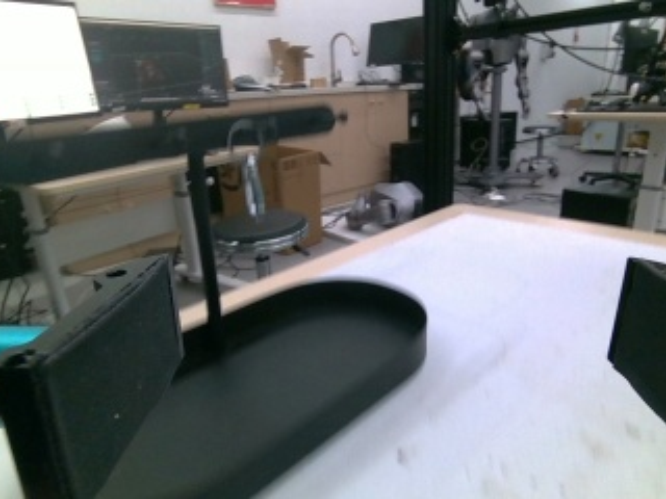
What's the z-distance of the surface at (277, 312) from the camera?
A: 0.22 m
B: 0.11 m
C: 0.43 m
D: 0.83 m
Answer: C
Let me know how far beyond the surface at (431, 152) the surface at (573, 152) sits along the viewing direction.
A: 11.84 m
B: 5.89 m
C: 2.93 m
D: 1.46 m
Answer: C
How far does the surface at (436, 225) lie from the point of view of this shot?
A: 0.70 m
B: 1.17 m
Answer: A
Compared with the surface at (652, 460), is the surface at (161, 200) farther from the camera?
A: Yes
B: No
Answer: A
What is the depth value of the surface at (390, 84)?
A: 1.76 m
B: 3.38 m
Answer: B
